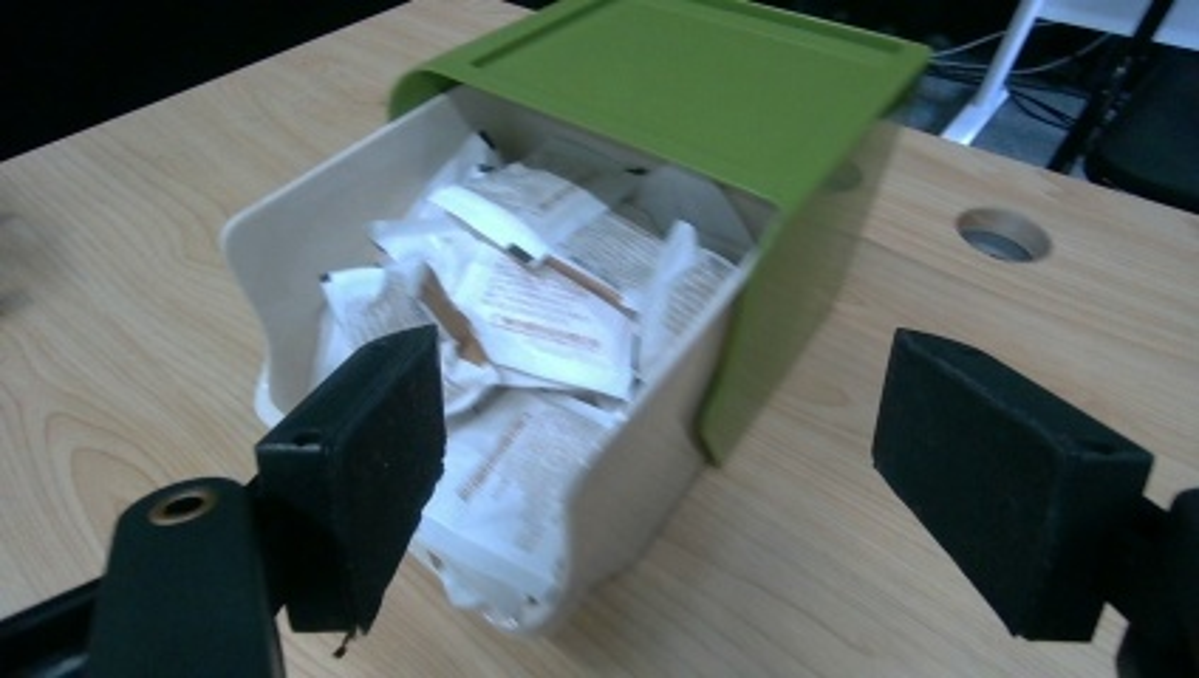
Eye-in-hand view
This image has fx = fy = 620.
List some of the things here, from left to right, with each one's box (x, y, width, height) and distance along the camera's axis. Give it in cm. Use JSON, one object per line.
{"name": "white plastic bin", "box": [221, 88, 551, 545], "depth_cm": 19.6}
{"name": "white paper packet", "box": [317, 268, 184, 147], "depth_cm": 17.4}
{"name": "green plastic lid", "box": [390, 0, 538, 458], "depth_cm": 19.9}
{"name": "white paper packet", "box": [404, 133, 99, 87], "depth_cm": 23.6}
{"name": "white paper packet", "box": [416, 390, 198, 234], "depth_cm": 16.5}
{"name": "white paper packet", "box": [430, 138, 206, 125], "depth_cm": 21.1}
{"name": "white paper packet", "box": [450, 249, 183, 149], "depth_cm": 19.7}
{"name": "white paper packet", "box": [551, 206, 114, 108], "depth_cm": 20.8}
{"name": "white paper packet", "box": [636, 220, 99, 159], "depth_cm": 17.8}
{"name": "black chair", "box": [1083, 51, 116, 161], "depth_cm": 71.0}

